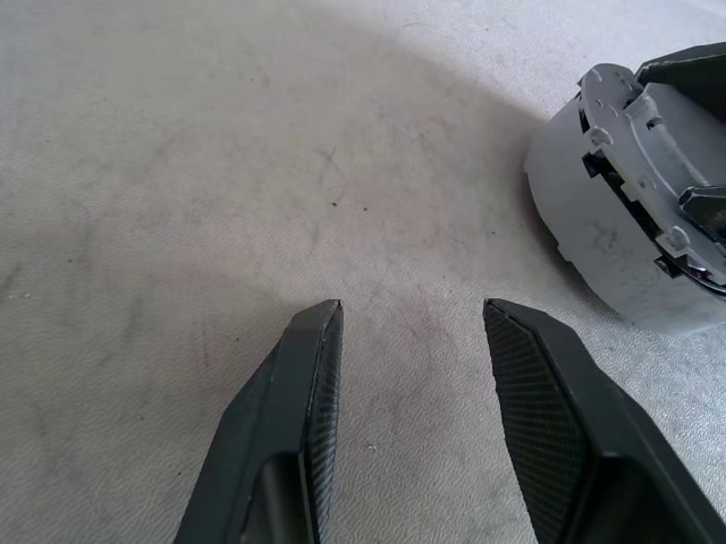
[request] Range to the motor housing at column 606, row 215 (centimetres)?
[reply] 12.4 cm
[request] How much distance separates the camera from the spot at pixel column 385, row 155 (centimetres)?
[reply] 13.5 cm
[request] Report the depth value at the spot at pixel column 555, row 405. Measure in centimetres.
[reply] 6.7 cm
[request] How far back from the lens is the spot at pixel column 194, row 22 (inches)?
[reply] 5.1 in
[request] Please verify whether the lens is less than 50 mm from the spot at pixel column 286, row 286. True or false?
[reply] False
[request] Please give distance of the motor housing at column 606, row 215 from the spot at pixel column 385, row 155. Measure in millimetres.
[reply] 66 mm
